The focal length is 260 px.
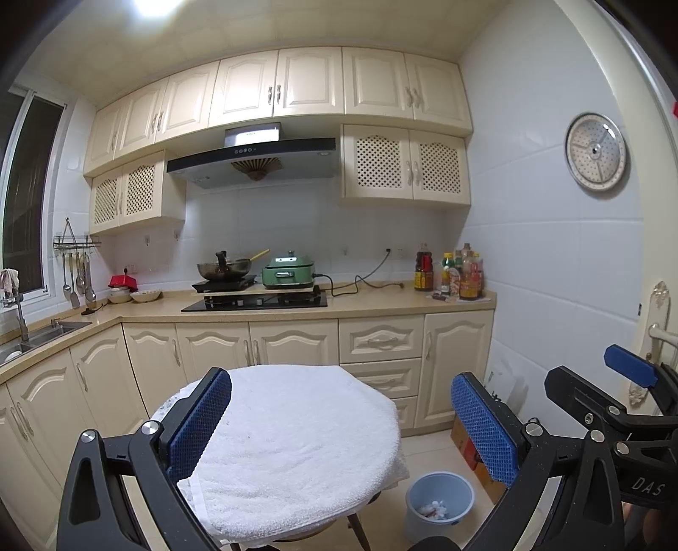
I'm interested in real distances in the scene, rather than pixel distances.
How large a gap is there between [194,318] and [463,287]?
1.46 m

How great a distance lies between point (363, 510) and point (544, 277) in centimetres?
126.3

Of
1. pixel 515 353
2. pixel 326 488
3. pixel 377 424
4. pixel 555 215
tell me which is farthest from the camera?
pixel 515 353

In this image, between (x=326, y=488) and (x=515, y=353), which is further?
(x=515, y=353)

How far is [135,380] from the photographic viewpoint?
1282mm

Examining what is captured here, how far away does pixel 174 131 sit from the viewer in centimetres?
126.0

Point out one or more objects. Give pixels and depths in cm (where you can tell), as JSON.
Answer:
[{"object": "counter", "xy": [373, 303], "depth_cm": 140.9}, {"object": "white towel", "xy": [293, 441], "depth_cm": 46.3}, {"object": "sink", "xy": [38, 335]}, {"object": "cardboard box", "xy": [468, 441]}, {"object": "small blue bin", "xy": [439, 503], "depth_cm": 85.2}]

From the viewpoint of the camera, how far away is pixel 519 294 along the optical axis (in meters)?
1.11

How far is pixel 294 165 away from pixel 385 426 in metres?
1.43

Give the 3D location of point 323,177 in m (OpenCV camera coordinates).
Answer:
(-0.097, -0.785, 1.758)

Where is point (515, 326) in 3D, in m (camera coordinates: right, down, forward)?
(0.886, 0.179, 1.142)

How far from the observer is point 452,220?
1765mm

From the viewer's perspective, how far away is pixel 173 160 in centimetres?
123.1

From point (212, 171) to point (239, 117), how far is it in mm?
362

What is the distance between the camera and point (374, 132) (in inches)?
56.50

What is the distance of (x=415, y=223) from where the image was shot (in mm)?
1842

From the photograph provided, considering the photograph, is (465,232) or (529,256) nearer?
(529,256)

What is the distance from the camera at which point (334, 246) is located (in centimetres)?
184.7
